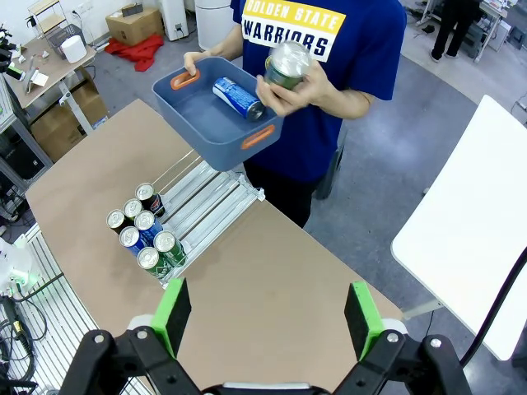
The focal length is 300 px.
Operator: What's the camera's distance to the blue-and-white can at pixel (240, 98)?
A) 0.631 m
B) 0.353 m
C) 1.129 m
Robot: A) 0.631 m
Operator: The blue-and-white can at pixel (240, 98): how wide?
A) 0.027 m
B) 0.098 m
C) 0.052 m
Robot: C) 0.052 m
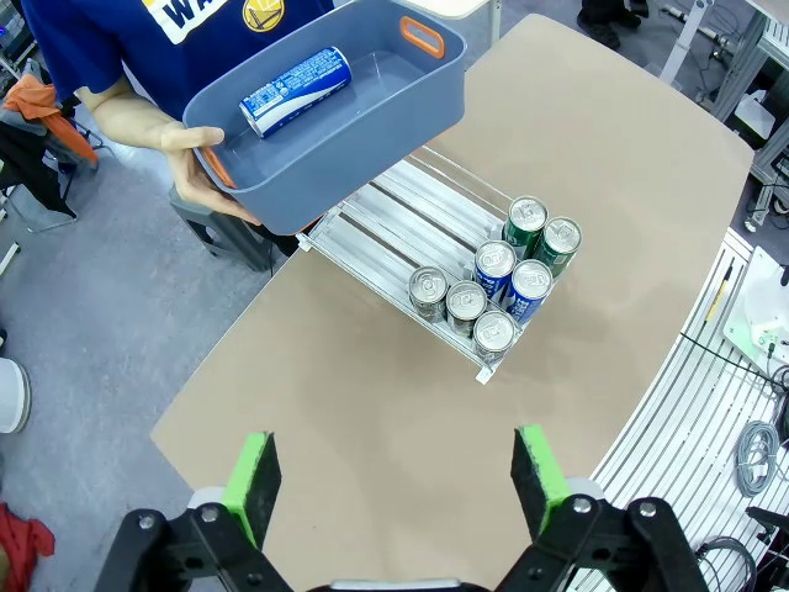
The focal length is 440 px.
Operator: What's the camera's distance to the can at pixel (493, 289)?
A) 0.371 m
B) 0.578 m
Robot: B) 0.578 m
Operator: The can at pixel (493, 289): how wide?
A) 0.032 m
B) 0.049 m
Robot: B) 0.049 m
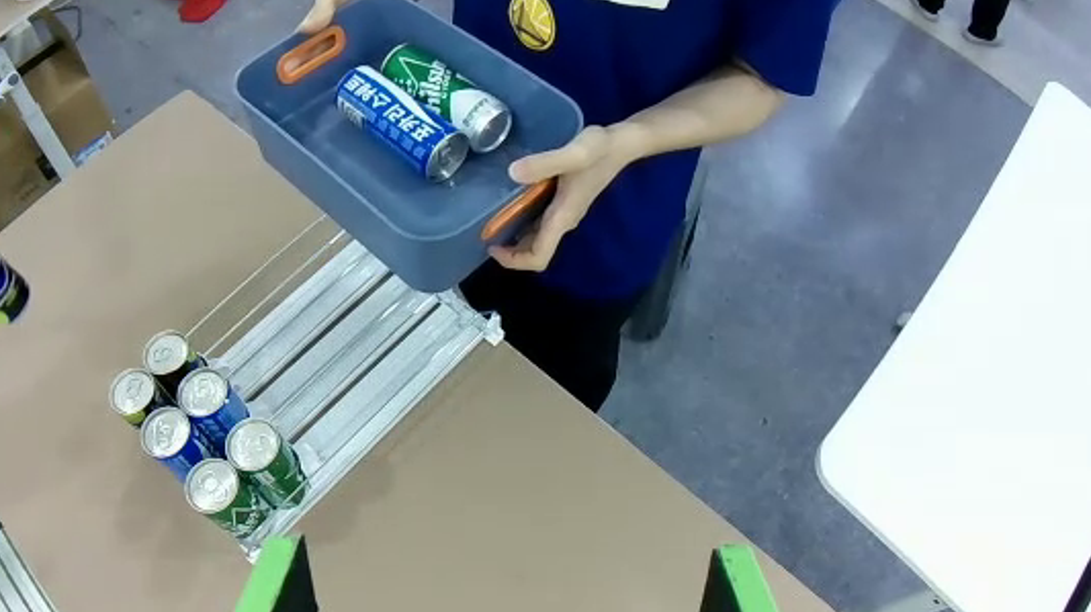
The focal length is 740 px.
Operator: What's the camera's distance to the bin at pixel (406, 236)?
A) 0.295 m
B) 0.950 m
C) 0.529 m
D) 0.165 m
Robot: C) 0.529 m
